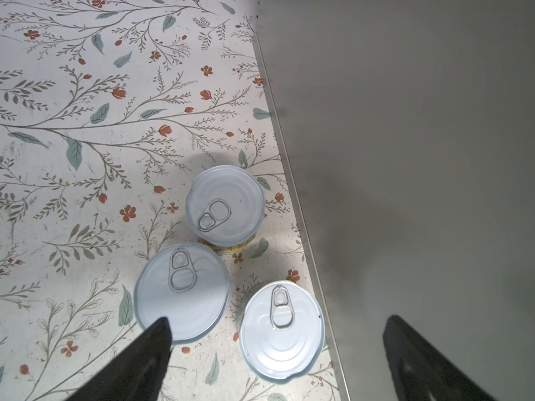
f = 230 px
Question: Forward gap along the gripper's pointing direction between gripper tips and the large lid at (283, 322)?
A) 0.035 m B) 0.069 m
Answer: B

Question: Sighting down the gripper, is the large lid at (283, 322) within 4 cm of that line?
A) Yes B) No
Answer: B

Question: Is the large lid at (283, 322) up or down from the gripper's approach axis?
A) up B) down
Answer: B

